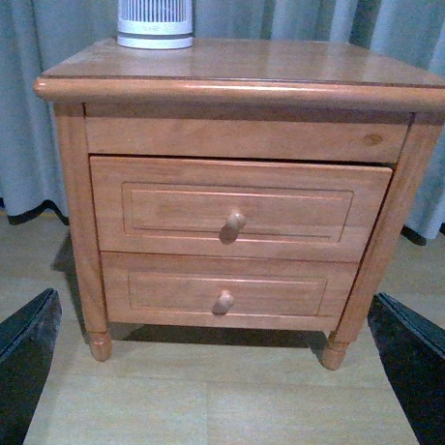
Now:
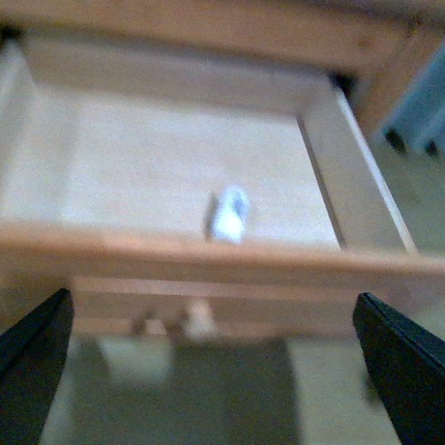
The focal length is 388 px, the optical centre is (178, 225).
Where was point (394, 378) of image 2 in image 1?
on the gripper
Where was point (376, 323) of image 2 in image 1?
on the gripper
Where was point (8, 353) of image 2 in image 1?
on the gripper
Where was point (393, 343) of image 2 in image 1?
on the gripper
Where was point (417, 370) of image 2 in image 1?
on the gripper
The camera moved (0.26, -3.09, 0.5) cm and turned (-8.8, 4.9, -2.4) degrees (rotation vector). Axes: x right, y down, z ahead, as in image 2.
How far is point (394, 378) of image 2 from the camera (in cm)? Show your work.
In image 1: it moves with the camera, so can't triangulate
Depth ≈ 8.4 cm
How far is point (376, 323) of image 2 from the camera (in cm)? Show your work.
In image 1: it moves with the camera, so can't triangulate
Depth ≈ 8.9 cm
